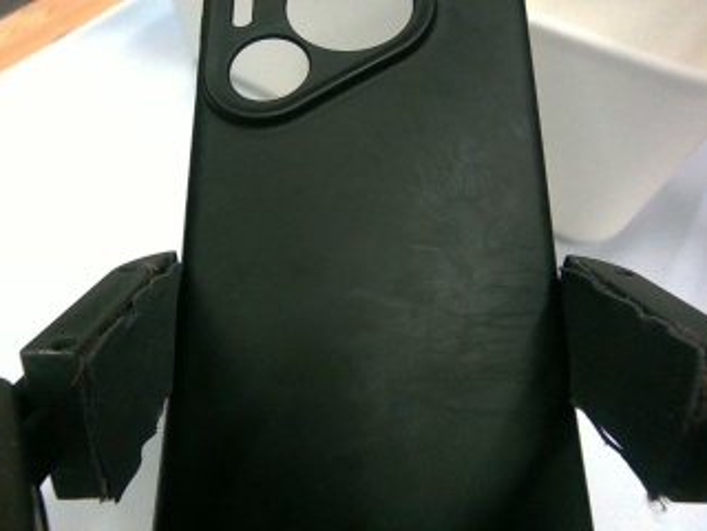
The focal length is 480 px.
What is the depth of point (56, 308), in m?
0.212
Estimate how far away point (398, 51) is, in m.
0.098
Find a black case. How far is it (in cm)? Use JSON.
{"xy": [372, 412], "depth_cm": 8.3}
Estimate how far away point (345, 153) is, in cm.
9.3
